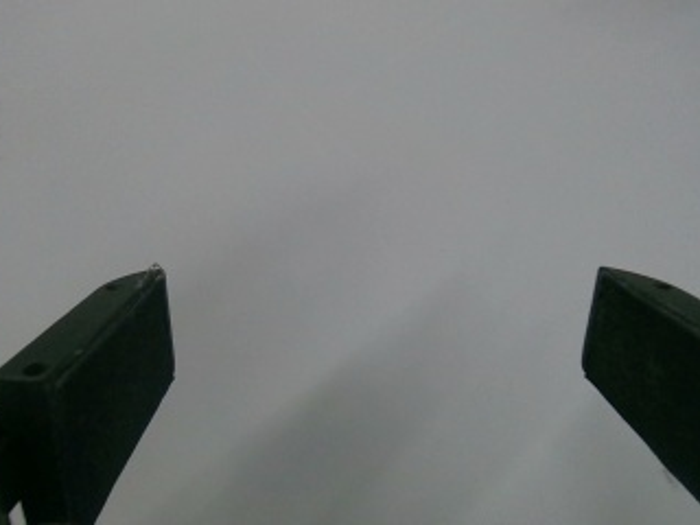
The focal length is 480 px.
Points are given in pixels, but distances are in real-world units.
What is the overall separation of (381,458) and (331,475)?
0.01 m

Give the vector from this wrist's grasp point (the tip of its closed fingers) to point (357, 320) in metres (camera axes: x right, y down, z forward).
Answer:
(-0.002, 0.013, 0.045)

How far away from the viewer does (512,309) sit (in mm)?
159

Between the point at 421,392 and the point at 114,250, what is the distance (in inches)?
4.93

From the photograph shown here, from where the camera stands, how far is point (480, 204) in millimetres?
186

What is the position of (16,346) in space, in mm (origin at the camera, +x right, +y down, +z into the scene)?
(-115, 29, 155)

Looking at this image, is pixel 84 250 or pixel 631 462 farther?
pixel 84 250

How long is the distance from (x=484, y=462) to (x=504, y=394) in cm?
2.1

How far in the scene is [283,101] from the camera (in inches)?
8.92

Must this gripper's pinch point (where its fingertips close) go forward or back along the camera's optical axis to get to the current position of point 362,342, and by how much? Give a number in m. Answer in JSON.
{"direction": "forward", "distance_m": 0.041}

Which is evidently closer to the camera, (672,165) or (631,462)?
(631,462)

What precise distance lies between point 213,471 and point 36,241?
0.395 feet

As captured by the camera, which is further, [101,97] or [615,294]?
[101,97]

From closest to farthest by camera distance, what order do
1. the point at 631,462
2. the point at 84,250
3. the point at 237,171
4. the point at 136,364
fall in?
the point at 136,364 < the point at 631,462 < the point at 84,250 < the point at 237,171

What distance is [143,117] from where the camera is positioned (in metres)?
0.22

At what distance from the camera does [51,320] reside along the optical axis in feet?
0.53

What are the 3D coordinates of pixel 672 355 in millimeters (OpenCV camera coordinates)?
(50, 15, 76)

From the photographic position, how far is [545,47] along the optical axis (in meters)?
0.24

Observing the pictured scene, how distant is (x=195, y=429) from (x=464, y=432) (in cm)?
7.9

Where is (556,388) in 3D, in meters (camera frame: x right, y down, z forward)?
(0.061, 0.037, 0.144)

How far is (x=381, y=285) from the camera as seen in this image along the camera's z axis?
0.544 feet

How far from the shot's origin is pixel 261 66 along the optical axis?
0.800 feet

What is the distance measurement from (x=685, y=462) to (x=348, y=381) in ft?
0.29

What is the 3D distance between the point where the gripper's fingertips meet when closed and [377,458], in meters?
0.05

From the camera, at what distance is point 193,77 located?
241mm

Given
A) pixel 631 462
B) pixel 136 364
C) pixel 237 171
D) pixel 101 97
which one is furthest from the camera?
pixel 101 97

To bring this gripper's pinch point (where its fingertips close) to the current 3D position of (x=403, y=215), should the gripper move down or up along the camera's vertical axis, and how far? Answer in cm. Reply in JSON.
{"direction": "up", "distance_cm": 2.4}
